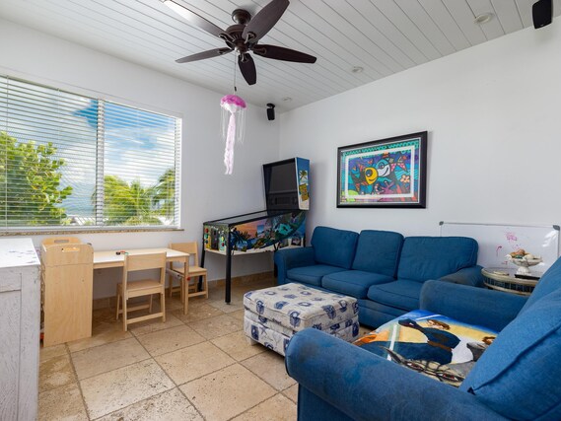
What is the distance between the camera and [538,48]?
8.48ft

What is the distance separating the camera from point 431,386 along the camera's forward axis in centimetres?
78

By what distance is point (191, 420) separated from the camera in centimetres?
150

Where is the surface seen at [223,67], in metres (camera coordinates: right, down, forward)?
(-0.69, -1.71, 3.27)

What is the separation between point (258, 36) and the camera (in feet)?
7.07

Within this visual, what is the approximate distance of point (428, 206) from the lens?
323 centimetres

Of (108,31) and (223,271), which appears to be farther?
(223,271)

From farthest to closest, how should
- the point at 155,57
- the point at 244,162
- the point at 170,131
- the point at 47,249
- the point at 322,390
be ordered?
the point at 244,162
the point at 170,131
the point at 155,57
the point at 47,249
the point at 322,390

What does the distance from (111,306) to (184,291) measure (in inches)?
35.1

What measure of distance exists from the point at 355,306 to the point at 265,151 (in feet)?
10.2

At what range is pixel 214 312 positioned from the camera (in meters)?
3.11

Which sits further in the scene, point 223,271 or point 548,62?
point 223,271

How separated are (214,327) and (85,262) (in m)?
1.33

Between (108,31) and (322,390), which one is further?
(108,31)

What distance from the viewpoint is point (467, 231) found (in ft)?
9.65

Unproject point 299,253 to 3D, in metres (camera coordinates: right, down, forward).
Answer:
(0.23, 0.56, 3.59)

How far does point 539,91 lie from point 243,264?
12.9 feet

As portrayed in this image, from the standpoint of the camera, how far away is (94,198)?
120 inches

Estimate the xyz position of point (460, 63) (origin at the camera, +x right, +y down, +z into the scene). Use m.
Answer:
(1.89, -1.55, 3.01)

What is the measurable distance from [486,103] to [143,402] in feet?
12.6

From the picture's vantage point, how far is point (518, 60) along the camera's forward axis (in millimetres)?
2682

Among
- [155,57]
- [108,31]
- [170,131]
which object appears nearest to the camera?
[108,31]

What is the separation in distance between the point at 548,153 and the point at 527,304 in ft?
6.19
